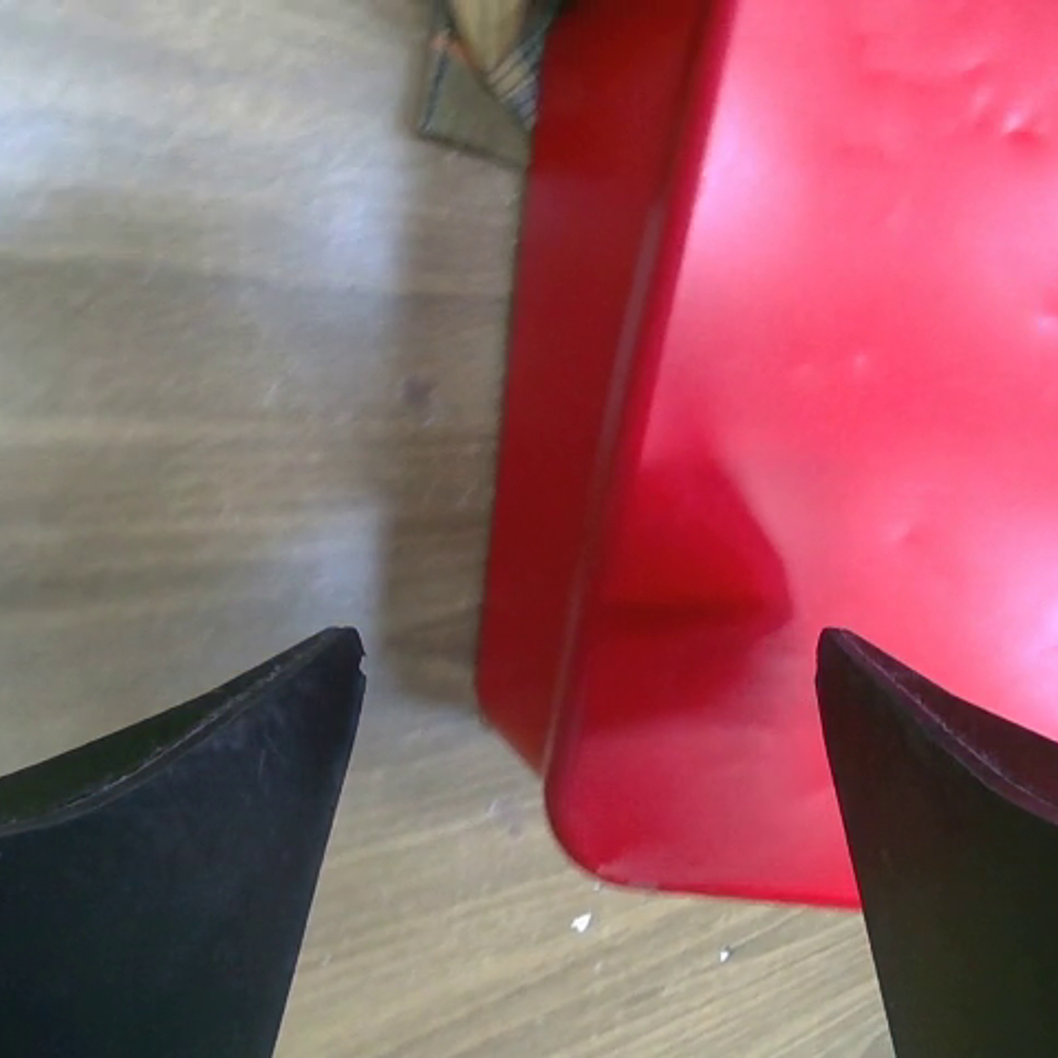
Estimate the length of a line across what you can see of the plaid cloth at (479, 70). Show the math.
Real span ≈ 2.2 cm
Edge pixels: (431, 61), (537, 83)
Apparent span = √((537 - 431)² + (83 - 61)²) = 108 px
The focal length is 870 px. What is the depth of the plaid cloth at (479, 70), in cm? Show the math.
Distance = focal length × real span / apparent span = 870 × 2.2 / 108 = 17.7 cm
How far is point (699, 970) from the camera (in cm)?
29.7
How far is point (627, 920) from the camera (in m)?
0.27
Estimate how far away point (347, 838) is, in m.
0.21
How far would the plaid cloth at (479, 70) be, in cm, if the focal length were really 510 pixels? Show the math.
Distance = focal length × real span / apparent span = 510 × 2.2 / 108 = 10.4 cm
